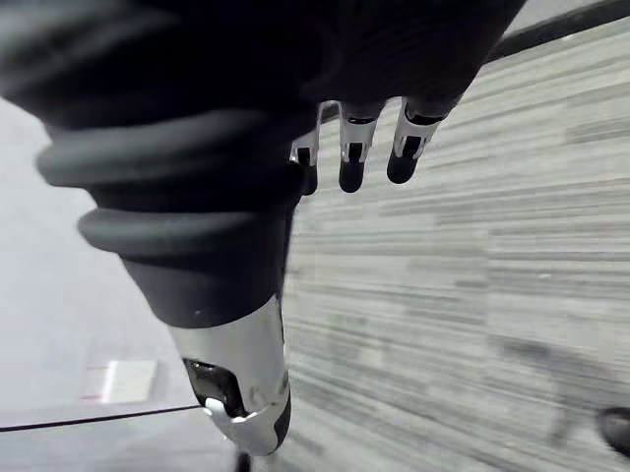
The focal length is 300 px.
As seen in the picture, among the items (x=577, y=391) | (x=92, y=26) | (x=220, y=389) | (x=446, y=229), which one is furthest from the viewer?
(x=446, y=229)

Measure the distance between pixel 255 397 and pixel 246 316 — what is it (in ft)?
0.083

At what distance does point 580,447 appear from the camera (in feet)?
1.487

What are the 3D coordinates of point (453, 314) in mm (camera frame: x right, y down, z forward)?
(312, 144, 630)

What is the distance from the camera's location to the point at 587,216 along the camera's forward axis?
0.522 meters

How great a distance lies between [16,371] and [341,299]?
691 mm

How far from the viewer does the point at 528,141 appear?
61.9 cm

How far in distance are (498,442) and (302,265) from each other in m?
0.651

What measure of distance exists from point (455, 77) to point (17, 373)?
72.3 centimetres

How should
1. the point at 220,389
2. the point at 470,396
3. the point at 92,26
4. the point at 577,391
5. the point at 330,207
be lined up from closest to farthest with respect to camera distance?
the point at 92,26 → the point at 220,389 → the point at 577,391 → the point at 470,396 → the point at 330,207

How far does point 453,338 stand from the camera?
0.618 meters

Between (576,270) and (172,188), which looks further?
(576,270)

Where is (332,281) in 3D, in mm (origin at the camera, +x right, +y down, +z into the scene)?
(76, 104, 884)

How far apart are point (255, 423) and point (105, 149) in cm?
7.1

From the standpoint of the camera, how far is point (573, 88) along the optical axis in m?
0.587

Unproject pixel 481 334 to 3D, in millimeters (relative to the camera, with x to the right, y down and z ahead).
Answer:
(347, 175, 586)

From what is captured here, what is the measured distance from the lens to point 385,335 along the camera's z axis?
0.727 meters

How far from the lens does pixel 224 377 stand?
0.068 metres

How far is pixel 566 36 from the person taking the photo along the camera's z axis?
1.909ft

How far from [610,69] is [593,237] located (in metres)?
0.343

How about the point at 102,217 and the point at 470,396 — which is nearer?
the point at 102,217

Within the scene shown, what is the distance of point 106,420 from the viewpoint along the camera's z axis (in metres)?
0.589

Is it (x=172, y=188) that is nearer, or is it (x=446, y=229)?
(x=172, y=188)
